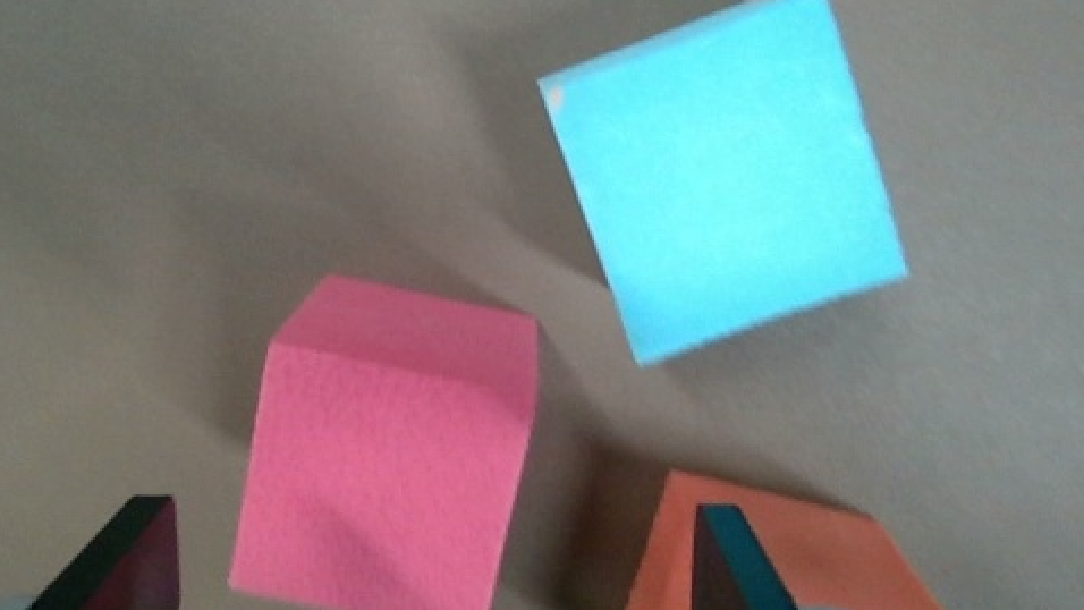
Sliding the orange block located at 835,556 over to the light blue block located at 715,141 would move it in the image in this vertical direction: up.
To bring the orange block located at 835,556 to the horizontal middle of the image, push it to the left.
